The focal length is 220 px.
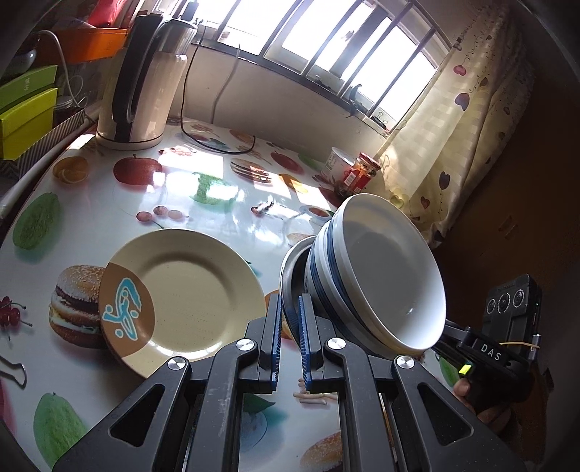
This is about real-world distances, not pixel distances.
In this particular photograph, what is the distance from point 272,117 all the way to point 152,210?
49.4 centimetres

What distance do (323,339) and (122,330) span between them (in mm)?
146

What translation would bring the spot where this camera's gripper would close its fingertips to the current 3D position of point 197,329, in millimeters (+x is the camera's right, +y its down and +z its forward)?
(-75, 36, 33)

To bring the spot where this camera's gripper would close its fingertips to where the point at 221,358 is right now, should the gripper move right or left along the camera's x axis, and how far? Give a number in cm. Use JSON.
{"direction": "left", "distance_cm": 2.3}

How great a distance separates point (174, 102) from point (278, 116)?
0.311 metres

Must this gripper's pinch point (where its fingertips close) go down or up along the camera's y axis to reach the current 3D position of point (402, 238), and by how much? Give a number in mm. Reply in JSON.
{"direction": "up", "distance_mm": 39}

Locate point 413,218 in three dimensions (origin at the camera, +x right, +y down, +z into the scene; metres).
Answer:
(0.461, -0.094, 0.726)

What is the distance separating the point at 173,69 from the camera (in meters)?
0.236

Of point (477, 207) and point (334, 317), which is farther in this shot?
point (477, 207)

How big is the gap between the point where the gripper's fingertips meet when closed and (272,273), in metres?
0.149

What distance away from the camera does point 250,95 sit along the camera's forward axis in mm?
520

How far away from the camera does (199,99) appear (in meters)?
0.487

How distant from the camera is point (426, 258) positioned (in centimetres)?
15.8

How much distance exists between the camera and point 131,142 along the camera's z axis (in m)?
0.278

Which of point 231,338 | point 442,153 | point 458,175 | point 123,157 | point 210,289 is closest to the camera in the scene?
point 231,338

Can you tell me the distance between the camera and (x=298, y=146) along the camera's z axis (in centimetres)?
67.8

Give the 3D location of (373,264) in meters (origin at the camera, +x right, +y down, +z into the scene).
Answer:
(0.063, 0.016, 0.158)

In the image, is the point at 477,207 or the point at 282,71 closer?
the point at 282,71

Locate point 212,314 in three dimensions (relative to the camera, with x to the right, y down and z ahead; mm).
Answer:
(-66, 62, 179)

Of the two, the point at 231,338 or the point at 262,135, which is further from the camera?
the point at 262,135

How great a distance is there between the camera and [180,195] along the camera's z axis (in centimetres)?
28.4

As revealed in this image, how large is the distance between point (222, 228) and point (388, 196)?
0.597 metres

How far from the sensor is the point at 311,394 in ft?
0.625

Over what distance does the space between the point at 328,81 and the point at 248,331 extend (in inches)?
29.87

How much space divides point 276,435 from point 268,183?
0.406 metres

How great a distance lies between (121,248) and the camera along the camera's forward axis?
6.17 inches

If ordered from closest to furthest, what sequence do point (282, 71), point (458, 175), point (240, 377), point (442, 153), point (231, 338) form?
point (240, 377), point (231, 338), point (282, 71), point (458, 175), point (442, 153)
